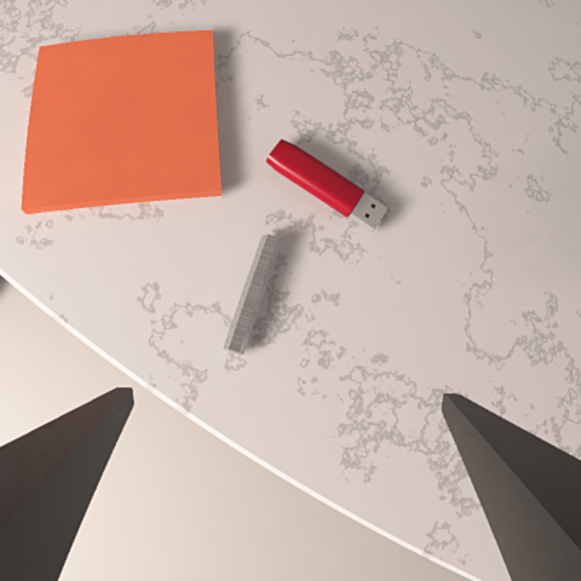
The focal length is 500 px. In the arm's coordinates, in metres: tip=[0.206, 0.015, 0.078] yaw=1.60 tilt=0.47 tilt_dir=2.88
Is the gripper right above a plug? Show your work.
Plug: pixel (326, 184)
Spot straight below the gripper: (255, 394)
Offset right in the image ≈ 0.025 m
Offset up in the image ≈ 0.084 m
Image right, in the arm's axes = (cos(yaw), sin(yaw)) = (cos(1.60), sin(1.60)) = (-0.029, 1.000)
Image up, in the arm's axes = (-sin(yaw), cos(yaw)) = (-1.000, -0.029)
Move = offset right × image right + offset up × image up = 0.025 × (-0.029, 1.000) + 0.084 × (-1.000, -0.029) = (-0.085, 0.023) m
Target = tip + move = (0.206, 0.015) + (-0.085, 0.023) = (0.121, 0.038) m
Distance to move = √((-0.085)² + 0.023²) = 0.088 m
Lined up (within 0.02 m)? 0.088 ≥ 0.02, so no
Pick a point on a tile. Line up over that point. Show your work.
Tile: pixel (122, 122)
Spot straight below the gripper: (255, 394)
Offset right in the image ≈ -0.062 m
Offset up in the image ≈ 0.109 m
Image right, in the arm's axes = (cos(yaw), sin(yaw)) = (cos(1.60), sin(1.60)) = (-0.029, 1.000)
Image up, in the arm's axes = (-sin(yaw), cos(yaw)) = (-1.000, -0.029)
Move = offset right × image right + offset up × image up = -0.062 × (-0.029, 1.000) + 0.109 × (-1.000, -0.029) = (-0.107, -0.065) m
Target = tip + move = (0.206, 0.015) + (-0.107, -0.065) = (0.099, -0.050) m
Distance to move = √((-0.107)² + (-0.065)²) = 0.125 m
Lined up already (within 0.02 m)? 0.125 ≥ 0.02, so no
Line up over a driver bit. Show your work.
Driver bit: pixel (252, 294)
Spot straight below the gripper: (255, 394)
Offset right in the image ≈ -0.003 m
Offset up in the image ≈ 0.037 m
Image right, in the arm's axes = (cos(yaw), sin(yaw)) = (cos(1.60), sin(1.60)) = (-0.029, 1.000)
Image up, in the arm's axes = (-sin(yaw), cos(yaw)) = (-1.000, -0.029)
Move = offset right × image right + offset up × image up = -0.003 × (-0.029, 1.000) + 0.037 × (-1.000, -0.029) = (-0.037, -0.004) m
Target = tip + move = (0.206, 0.015) + (-0.037, -0.004) = (0.169, 0.011) m
Distance to move = √((-0.037)² + (-0.004)²) = 0.037 m
Lined up already (within 0.02 m)? 0.037 ≥ 0.02, so no
